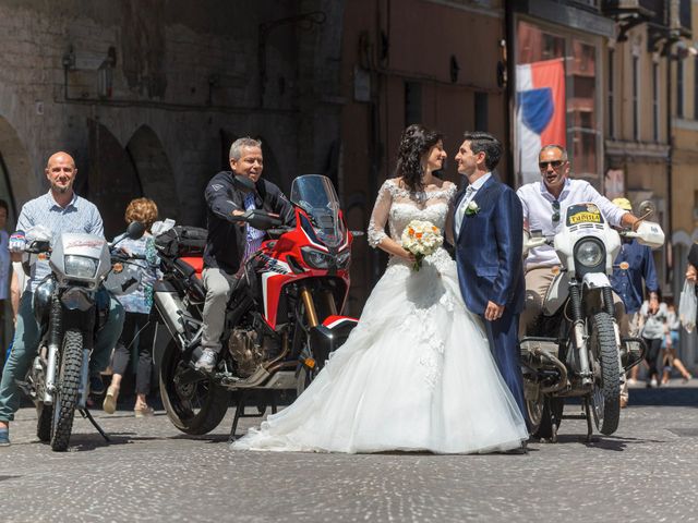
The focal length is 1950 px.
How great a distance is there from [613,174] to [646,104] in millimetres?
4065

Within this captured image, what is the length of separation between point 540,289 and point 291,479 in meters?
3.46

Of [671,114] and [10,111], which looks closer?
[10,111]

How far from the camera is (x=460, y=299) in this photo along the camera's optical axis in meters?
11.0

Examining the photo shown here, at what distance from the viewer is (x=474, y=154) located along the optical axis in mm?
11117

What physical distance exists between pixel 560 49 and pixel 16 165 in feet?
68.0

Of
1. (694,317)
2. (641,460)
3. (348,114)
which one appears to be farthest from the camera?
(348,114)

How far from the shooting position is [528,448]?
11062 millimetres

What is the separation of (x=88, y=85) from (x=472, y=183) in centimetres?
999

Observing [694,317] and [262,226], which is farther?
[694,317]

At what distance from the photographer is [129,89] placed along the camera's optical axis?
21.4m

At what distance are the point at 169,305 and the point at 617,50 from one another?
1271 inches

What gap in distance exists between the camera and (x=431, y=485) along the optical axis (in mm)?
8703

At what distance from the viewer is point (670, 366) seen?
3484cm

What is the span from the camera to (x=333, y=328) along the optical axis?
1107 centimetres

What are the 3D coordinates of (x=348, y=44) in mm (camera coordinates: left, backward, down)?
(8, -28453, -3179)

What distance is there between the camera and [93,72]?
20.4 m

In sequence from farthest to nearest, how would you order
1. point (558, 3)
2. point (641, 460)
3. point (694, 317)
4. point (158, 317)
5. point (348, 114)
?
point (558, 3), point (348, 114), point (694, 317), point (158, 317), point (641, 460)

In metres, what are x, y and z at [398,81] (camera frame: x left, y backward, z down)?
(-0.78, -30.78, -2.85)

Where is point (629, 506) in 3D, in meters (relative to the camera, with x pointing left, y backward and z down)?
(-1.18, -8.20, 1.03)

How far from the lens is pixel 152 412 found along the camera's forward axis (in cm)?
1549

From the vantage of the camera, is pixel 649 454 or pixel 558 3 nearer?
pixel 649 454

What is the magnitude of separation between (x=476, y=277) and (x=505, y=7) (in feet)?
83.2
